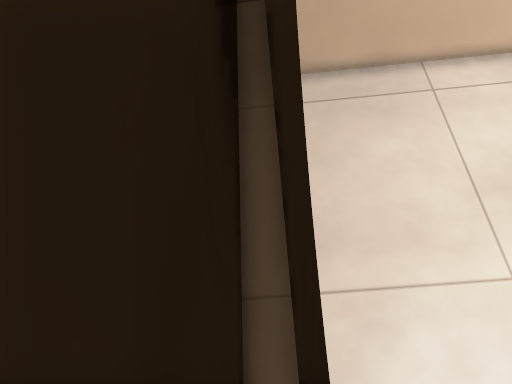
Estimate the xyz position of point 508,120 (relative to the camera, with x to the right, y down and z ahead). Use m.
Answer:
(0.509, -0.144, 0.892)

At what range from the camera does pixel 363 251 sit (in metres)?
0.747

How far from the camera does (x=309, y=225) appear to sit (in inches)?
0.90

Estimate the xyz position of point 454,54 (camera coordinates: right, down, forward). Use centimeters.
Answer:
(45.5, -31.5, 101.4)

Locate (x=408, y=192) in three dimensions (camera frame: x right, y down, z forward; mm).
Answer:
(279, 1, 811)

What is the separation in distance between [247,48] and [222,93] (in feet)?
1.557

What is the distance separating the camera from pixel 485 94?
0.943m

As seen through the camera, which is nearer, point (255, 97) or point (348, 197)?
point (348, 197)

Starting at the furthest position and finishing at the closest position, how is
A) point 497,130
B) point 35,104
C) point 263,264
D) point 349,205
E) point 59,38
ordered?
point 497,130
point 349,205
point 263,264
point 59,38
point 35,104

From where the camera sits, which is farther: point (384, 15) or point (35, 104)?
point (384, 15)

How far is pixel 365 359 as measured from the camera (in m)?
0.642

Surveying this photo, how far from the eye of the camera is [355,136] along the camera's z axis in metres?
0.907

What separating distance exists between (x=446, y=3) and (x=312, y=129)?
377 mm

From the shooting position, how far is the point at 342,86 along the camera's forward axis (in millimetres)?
1003

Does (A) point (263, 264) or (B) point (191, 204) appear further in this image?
(A) point (263, 264)

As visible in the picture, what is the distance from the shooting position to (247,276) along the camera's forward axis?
2.429 ft

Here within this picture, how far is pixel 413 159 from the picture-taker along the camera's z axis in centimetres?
85.6

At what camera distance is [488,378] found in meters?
0.611

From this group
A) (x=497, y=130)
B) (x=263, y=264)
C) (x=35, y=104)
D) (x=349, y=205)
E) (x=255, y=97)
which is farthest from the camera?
(x=255, y=97)

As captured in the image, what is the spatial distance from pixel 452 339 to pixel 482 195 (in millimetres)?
280

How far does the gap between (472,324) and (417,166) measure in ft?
1.015

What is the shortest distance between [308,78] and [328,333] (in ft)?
1.969

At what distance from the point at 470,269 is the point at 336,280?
8.43 inches
